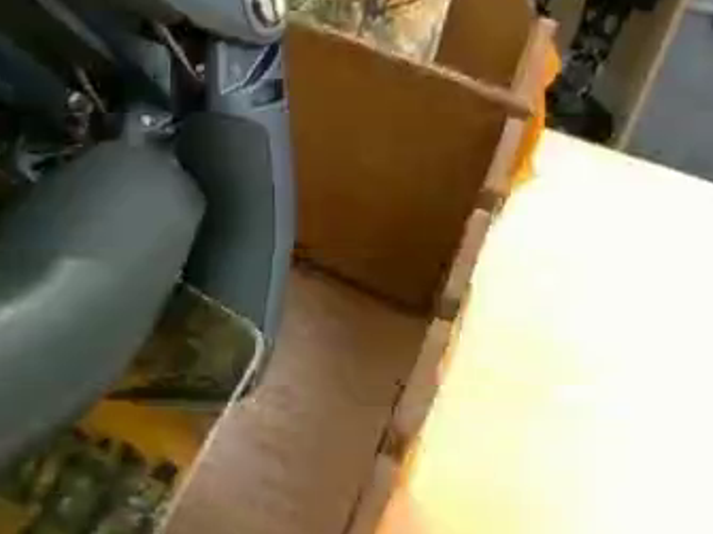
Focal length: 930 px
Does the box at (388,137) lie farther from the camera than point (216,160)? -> yes
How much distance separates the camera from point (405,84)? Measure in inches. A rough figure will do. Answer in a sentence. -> Point (405,84) sits about 8 inches away.
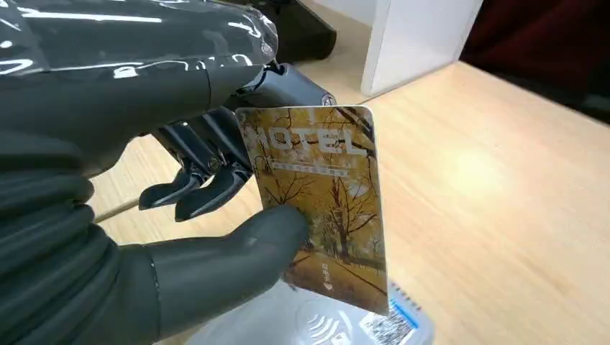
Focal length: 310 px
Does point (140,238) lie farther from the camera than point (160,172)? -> no
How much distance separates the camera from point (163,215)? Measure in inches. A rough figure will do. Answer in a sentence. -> Point (163,215) sits about 9 inches away.
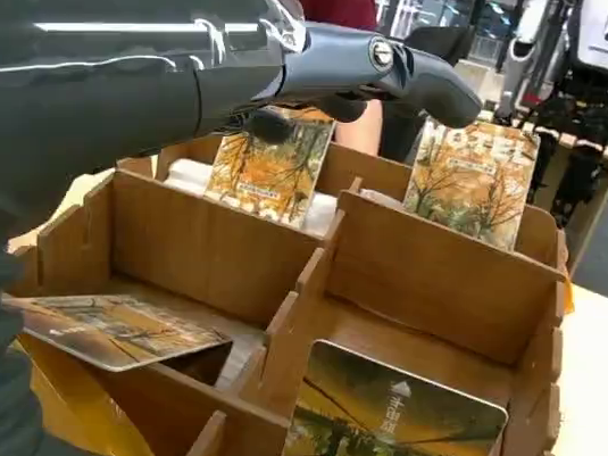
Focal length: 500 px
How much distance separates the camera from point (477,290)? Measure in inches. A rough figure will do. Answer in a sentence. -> Point (477,290) sits about 8 inches away.
